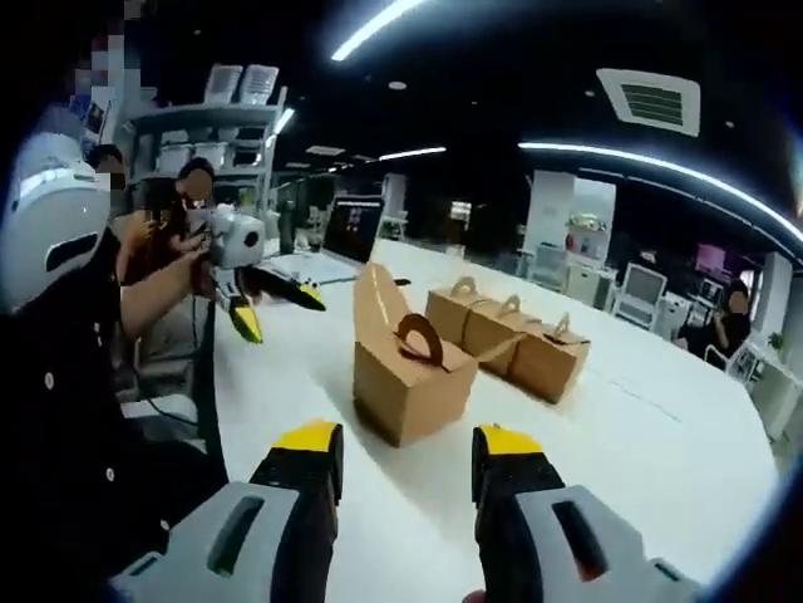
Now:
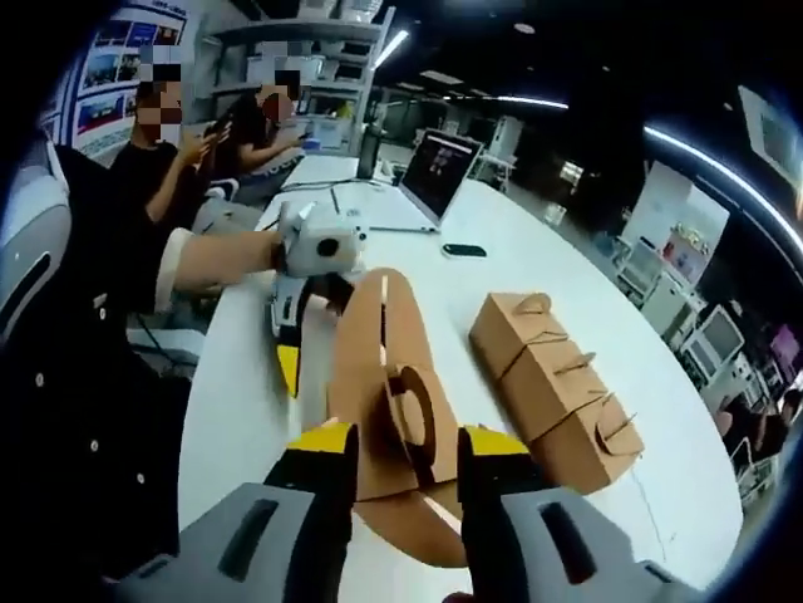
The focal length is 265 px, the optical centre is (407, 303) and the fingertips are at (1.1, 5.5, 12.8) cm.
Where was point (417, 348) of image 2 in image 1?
[403, 308]
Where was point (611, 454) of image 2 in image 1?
[566, 343]
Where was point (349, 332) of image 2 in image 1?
[360, 302]
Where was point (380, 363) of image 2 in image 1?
[384, 321]
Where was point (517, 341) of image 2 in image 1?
[462, 308]
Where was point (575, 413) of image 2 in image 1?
[524, 332]
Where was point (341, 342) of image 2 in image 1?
[356, 309]
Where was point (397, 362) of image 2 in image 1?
[394, 320]
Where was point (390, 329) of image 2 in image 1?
[386, 300]
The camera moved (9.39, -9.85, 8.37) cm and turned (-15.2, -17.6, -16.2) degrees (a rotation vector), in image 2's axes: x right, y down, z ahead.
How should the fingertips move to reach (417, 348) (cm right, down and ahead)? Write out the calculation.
Same point in image 1: (403, 308)
Lens distortion: small
Without the rotation = (403, 308) rotated by (15.2, 17.6, 16.2) degrees = (496, 246)
Parallax in y = 246 - 348 = -102 px
Pixels from centre = 246 - 303 = -57 px
Depth = (focal length * move down - pixels from centre * move ahead) / parallax = (265 * (-9.85) - (-57) * 8.37) / (-102) = (-2610.25 - (-477.09)) / (-102) = -2133.16 / (-102) = 20.9 cm
Right of the camera = (x - centre x) * depth / focal length = (417 - 407) * 20.9 / 265 = 0.8 cm
Down from the camera = (y - centre y) * depth / focal length = (348 - 303) * 20.9 / 265 = 3.5 cm
From the fingertips = (right, down, depth) - fingertips = (0.8, 3.5, 20.9) - (1.1, 5.5, 12.8) = (-0.3, -2.0, 8.1) cm
Is that point where the fingertips would close? no
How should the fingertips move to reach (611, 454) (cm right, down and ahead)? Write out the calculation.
Same point in image 1: (566, 343)
Lens distortion: too large to triangulate
Depth ~ 17.2 cm
Right of the camera ~ 20.4 cm
Down from the camera ~ 15.1 cm
From the fingertips = (right, down, depth) - fingertips = (20.4, 15.1, 17.2) - (1.1, 5.5, 12.8) = (19.3, 9.6, 4.4) cm
Is that point where the fingertips would close? no
